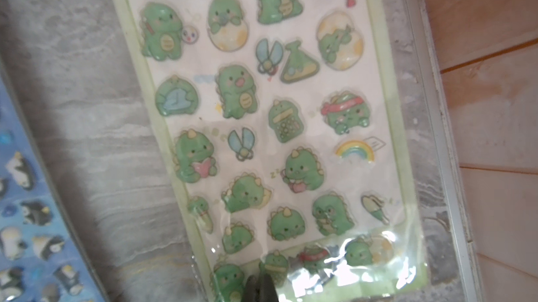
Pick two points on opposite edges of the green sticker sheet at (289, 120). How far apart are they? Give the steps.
Actual size ≈ 10.5 cm
Edges: (162, 153), (396, 93)
Size in pixels = √((396 - 162)² + (153 - 93)²) = 242 px
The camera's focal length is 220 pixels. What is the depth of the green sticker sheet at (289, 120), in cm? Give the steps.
Depth = focal length · actual size / size in pixels = 220 · 10.5 / 242 = 9.5 cm
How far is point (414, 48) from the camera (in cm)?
9.9
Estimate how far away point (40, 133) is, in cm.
8.2
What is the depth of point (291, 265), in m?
0.099
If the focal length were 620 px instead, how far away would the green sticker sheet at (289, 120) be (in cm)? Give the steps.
Depth = focal length · actual size / size in pixels = 620 · 10.5 / 242 = 26.9 cm
